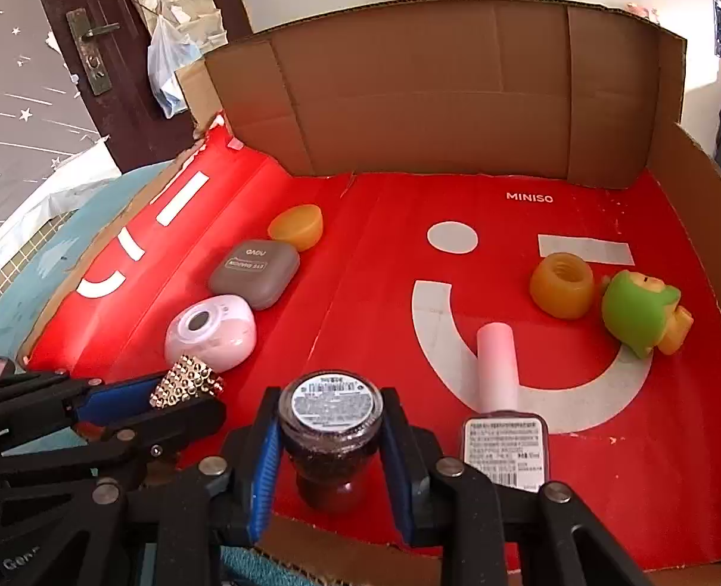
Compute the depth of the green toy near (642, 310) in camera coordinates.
about 126 mm
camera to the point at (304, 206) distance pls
about 244 mm
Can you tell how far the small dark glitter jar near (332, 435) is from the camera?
about 92 mm
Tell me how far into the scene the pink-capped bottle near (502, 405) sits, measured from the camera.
about 126 mm
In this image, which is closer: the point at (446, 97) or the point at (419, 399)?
the point at (419, 399)
